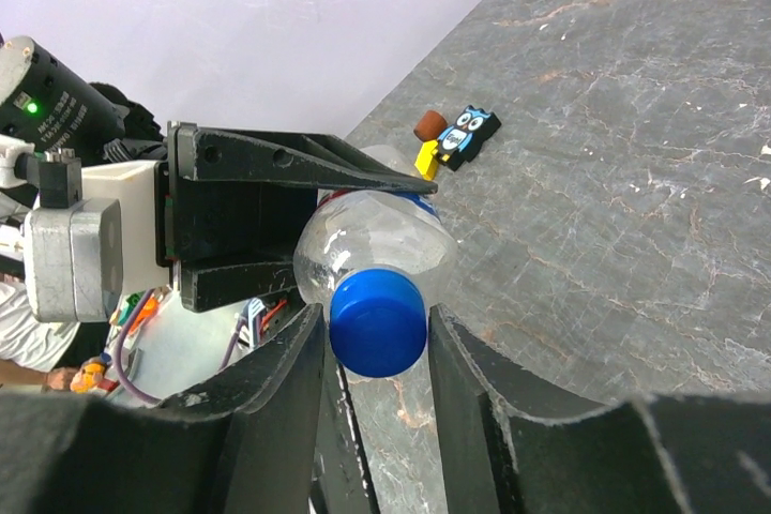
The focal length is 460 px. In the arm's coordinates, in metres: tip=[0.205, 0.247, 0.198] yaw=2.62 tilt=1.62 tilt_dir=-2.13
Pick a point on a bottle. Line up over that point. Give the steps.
Bottle: at (378, 251)
Going straight down, the gripper lands at: (589, 466)
Offset right in the image ≈ -0.005 m
Offset up in the image ≈ 0.034 m
Image right, in the arm's axes = (cos(yaw), sin(yaw)) = (cos(2.62), sin(2.62)) = (-0.867, 0.498)
Image up, in the arm's axes = (-sin(yaw), cos(yaw)) = (-0.498, -0.867)
Move = offset right × image right + offset up × image up = -0.005 × (-0.867, 0.498) + 0.034 × (-0.498, -0.867) = (-0.013, -0.032) m
Target = tip + move = (0.205, 0.247) + (-0.013, -0.032) = (0.192, 0.215) m
Length of the move = √((-0.013)² + (-0.032)²) = 0.035 m
Lined up before the move (within 0.02 m)? 0.035 ≥ 0.02, so no
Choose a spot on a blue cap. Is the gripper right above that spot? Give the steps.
Blue cap: at (378, 315)
Going straight down, the gripper lands at: (589, 466)
Offset right in the image ≈ 0.009 m, after correcting for the viewing angle (in raw pixels, the point is left of the landing spot)
Offset up in the image ≈ -0.011 m, after correcting for the viewing angle (in raw pixels, the point is above the landing spot)
Image right, in the arm's axes = (cos(yaw), sin(yaw)) = (cos(2.62), sin(2.62)) = (-0.867, 0.498)
Image up, in the arm's axes = (-sin(yaw), cos(yaw)) = (-0.498, -0.867)
Move = offset right × image right + offset up × image up = 0.009 × (-0.867, 0.498) + (-0.011) × (-0.498, -0.867) = (-0.002, 0.014) m
Target = tip + move = (0.205, 0.247) + (-0.002, 0.014) = (0.203, 0.261) m
Length of the move = √((-0.002)² + 0.014²) = 0.014 m
Lined up (within 0.02 m)? 0.014 < 0.02, so yes
